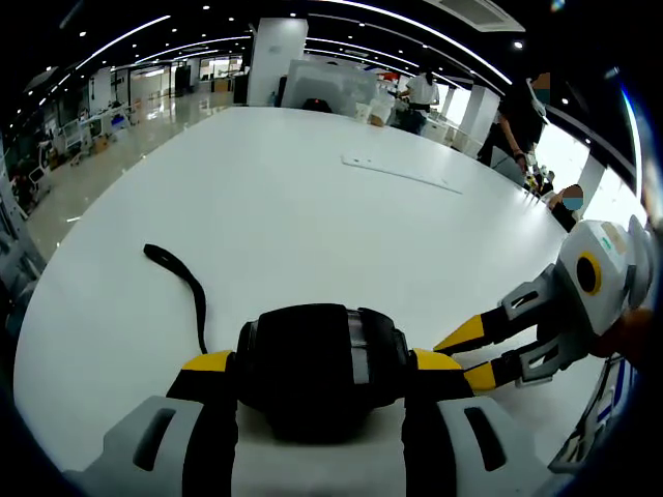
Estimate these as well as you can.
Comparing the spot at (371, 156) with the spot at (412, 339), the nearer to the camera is the spot at (412, 339).
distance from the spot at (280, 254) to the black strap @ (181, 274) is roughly 103 mm
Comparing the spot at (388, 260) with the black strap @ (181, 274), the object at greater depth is the spot at (388, 260).
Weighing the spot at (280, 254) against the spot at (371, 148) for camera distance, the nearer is the spot at (280, 254).
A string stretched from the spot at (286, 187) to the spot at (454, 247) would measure 270 mm.
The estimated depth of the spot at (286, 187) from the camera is 315 mm.
